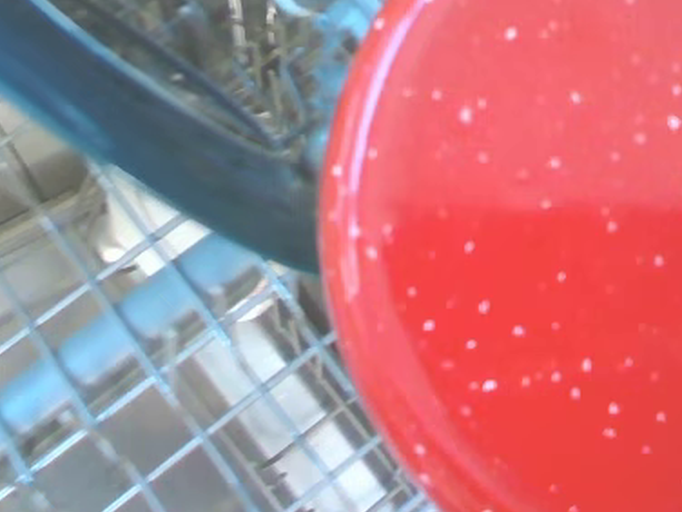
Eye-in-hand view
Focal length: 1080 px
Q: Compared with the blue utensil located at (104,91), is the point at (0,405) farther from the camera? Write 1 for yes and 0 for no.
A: 1
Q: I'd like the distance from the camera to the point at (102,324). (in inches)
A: Around 18.7 inches.
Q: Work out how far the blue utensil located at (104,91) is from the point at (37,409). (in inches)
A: Around 7.9 inches, point to point.
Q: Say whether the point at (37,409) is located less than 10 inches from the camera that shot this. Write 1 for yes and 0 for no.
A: 0
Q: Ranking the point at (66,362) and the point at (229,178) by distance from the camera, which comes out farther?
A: The point at (66,362) is the farther one.
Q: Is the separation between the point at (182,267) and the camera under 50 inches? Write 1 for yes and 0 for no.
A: 1
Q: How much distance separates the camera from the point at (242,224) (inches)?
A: That's 13.2 inches.
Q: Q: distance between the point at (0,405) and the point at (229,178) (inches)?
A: Somewhere around 7.6 inches.
